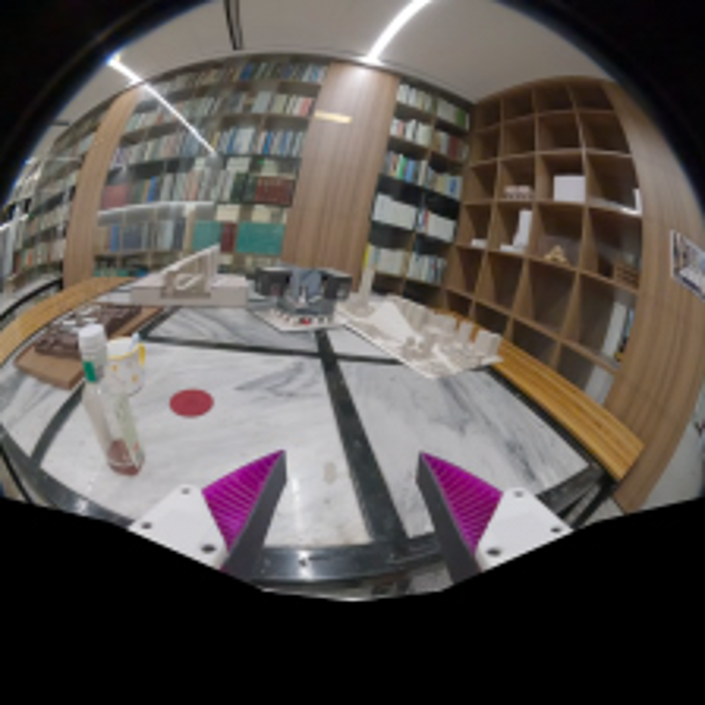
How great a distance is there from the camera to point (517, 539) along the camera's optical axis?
2.51 inches

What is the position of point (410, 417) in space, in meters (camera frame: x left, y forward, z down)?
(-0.122, 0.565, 0.138)

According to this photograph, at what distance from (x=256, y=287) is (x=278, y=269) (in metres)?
0.109

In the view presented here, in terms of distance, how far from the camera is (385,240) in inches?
115.25

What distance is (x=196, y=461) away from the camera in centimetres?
33.2

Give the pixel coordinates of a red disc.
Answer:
(193, 401)

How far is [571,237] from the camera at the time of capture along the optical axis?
1.551 metres

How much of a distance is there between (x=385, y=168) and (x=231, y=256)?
1.696 metres

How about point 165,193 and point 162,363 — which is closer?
point 162,363

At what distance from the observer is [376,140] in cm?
203.9

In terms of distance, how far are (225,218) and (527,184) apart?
116.03 inches

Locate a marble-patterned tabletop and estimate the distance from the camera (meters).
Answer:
(379, 394), 0.630 meters

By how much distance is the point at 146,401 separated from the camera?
16.12 inches

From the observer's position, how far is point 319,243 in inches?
92.20

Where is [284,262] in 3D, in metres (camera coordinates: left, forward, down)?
(0.615, 2.348, -0.803)

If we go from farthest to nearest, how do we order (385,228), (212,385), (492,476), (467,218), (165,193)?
1. (385,228)
2. (467,218)
3. (165,193)
4. (212,385)
5. (492,476)

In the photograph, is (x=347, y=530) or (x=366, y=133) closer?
(x=347, y=530)

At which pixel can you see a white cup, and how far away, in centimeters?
(127,369), 38.7 centimeters

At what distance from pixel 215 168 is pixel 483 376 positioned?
105.38 inches

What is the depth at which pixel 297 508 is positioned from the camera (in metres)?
0.309

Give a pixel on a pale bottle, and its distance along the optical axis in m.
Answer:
(121, 404), 0.236 m
